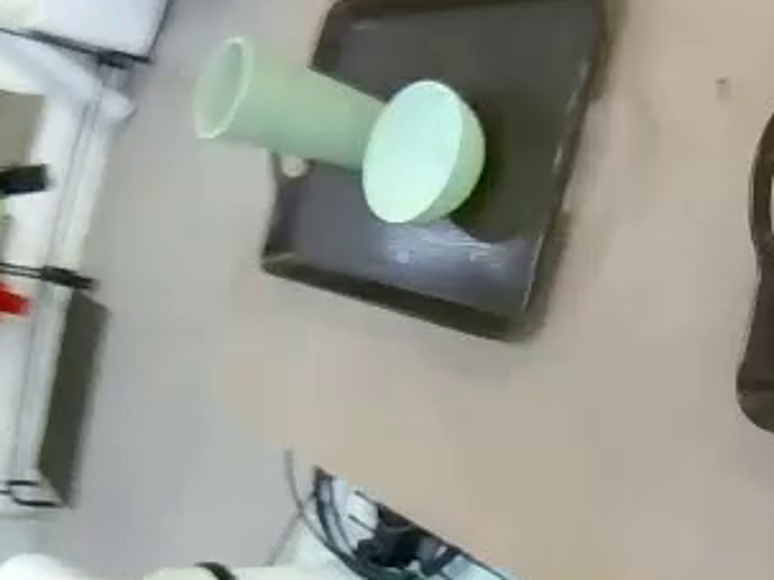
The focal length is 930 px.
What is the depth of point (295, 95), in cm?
70.3
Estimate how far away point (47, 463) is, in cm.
389.1
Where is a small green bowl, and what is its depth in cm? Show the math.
Pixel: (422, 162)
Endpoints: (403, 223), (448, 88)
Size in pixels = sqrt((448 - 403)^2 + (223 - 88)^2) = 142 px
True size: about 11.0 cm
Depth = focal length * true size / size in pixels = 930 * 11.0 / 142 = 72.0 cm
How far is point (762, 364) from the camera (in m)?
0.511
